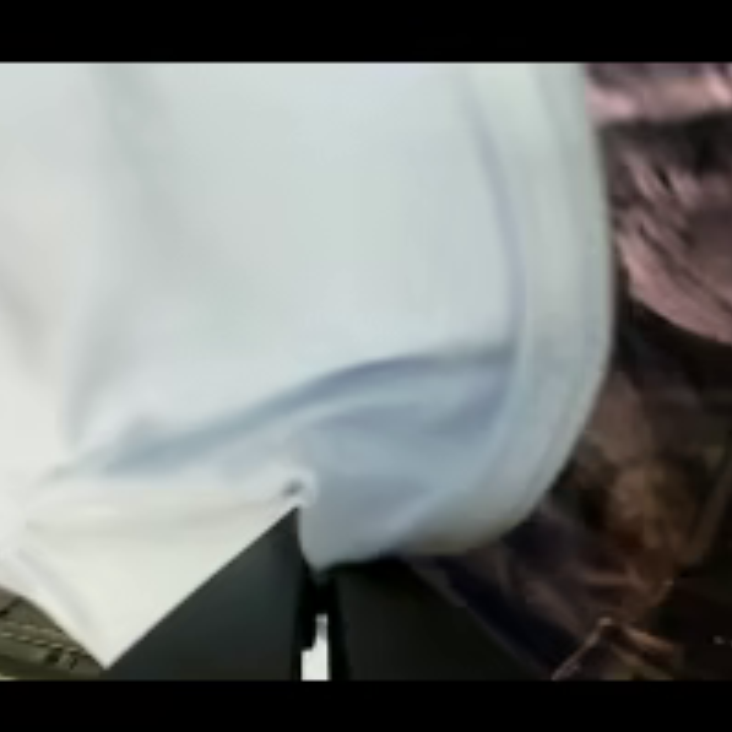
Using depth, how far is the point at [446, 237] from the point at [325, 233]?
roughly 2.4 centimeters
Using depth, how far is the point at [82, 104] from the point at [303, 277]?
roughly 5.5 centimeters
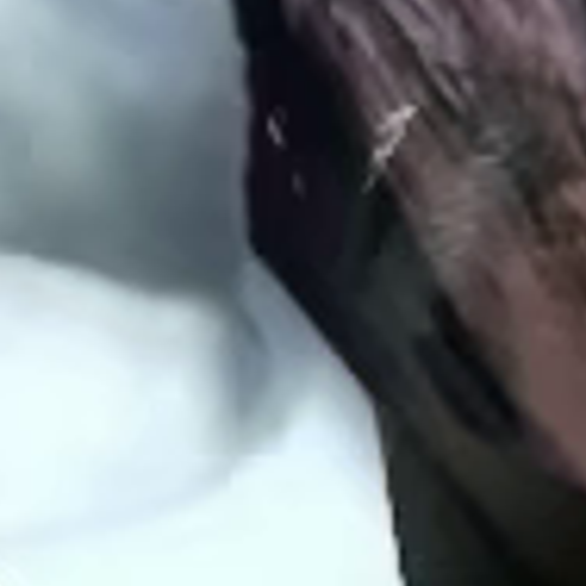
Using depth, how far is the point at [464, 21] from the point at [520, 576]?
roughly 6.9 centimeters
Using depth, how far is the point at [576, 445] from the point at [564, 464]?
roughly 0.5 centimeters
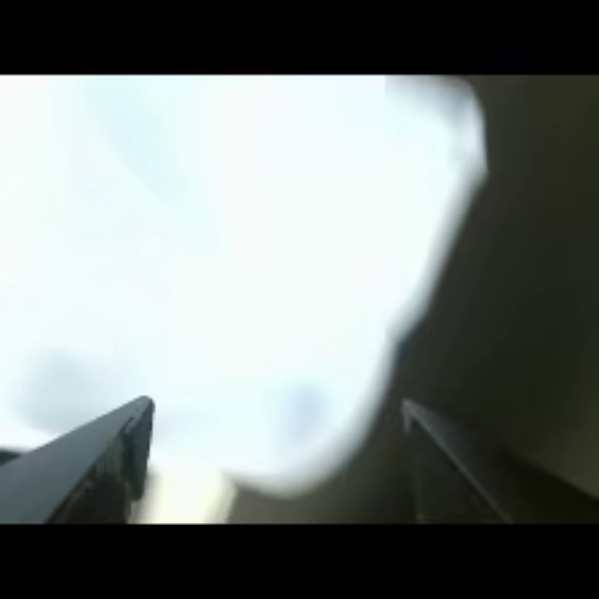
Using depth, how far is the point at [223, 429] from the point at [199, 271]?
roughly 10.7 centimeters
Using depth, how far is the point at [140, 316] from the point at [212, 284]?
roughly 4.5 centimeters
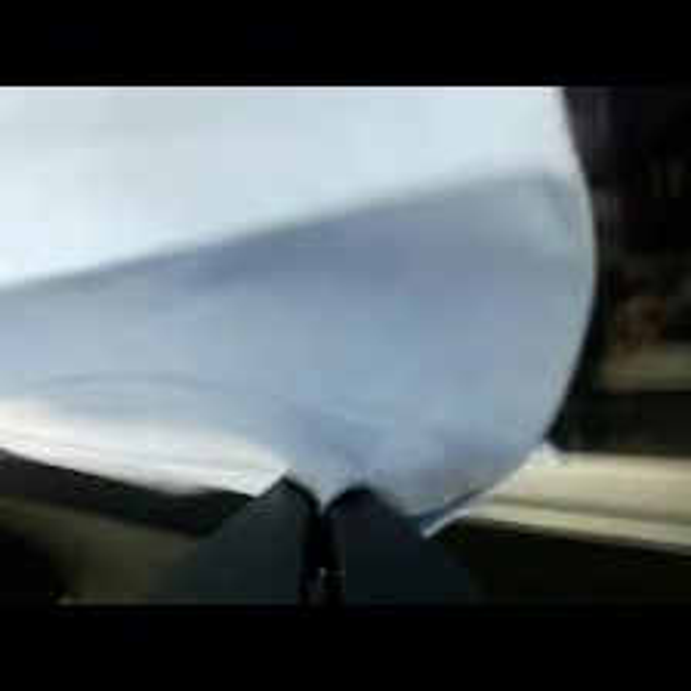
Using depth, how far is the point at [242, 547] from the point at [689, 467]?
roughly 19.2 centimeters
Using depth, how far is the point at [183, 578] from the point at [646, 242]?
roughly 15.6 centimeters
